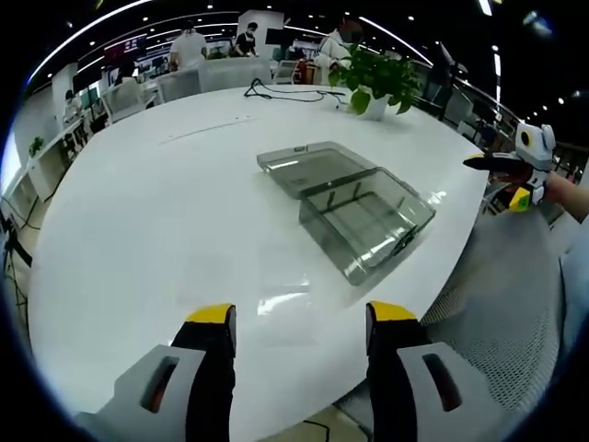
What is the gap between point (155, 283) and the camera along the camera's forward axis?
0.529 ft

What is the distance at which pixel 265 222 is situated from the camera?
0.24 metres

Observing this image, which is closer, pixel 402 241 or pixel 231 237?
pixel 402 241

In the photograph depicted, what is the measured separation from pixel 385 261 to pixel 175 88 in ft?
6.13

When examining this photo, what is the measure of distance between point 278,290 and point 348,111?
71.6cm

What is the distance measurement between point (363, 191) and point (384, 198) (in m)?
0.04

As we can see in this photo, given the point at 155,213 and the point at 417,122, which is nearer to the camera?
the point at 155,213

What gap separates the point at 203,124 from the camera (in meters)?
0.45

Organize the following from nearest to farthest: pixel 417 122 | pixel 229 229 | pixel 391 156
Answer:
pixel 229 229 → pixel 391 156 → pixel 417 122

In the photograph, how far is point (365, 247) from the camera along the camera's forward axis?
22.9 cm

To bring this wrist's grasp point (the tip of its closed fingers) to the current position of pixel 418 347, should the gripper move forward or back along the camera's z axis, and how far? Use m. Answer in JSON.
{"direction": "back", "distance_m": 0.059}

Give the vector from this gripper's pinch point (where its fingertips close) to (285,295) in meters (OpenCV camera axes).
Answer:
(-0.017, 0.015, 0.064)

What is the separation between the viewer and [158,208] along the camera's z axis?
23.1 cm

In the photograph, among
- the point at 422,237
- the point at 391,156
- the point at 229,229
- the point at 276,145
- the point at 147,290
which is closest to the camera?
the point at 147,290

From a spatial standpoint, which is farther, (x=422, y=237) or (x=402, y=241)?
(x=422, y=237)

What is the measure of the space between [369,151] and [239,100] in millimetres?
547

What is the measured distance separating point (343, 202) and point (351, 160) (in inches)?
3.66

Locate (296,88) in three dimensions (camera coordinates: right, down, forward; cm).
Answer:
(-1.5, -72.5, 89.9)

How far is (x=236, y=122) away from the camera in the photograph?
18.12 inches

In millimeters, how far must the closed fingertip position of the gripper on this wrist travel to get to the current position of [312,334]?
61

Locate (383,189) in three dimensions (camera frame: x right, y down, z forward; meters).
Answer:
(0.135, -0.050, 0.290)

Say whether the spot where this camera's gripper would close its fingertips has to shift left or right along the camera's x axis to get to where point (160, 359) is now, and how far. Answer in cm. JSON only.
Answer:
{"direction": "left", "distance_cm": 5.9}

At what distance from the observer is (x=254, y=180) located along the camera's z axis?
0.959 feet

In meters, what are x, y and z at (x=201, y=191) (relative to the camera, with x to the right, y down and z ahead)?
(-0.148, -0.044, 0.265)

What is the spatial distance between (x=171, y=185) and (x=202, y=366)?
0.982 feet

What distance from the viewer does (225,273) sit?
0.612 ft

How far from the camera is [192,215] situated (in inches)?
9.13
